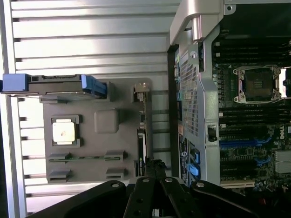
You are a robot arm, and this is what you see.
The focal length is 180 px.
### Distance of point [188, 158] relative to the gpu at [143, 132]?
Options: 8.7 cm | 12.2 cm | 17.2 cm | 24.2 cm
12.2 cm

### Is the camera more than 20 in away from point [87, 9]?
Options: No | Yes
No

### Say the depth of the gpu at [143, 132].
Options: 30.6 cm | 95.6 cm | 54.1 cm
30.6 cm

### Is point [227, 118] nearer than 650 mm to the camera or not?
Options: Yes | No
Yes

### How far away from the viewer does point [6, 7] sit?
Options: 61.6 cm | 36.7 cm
36.7 cm

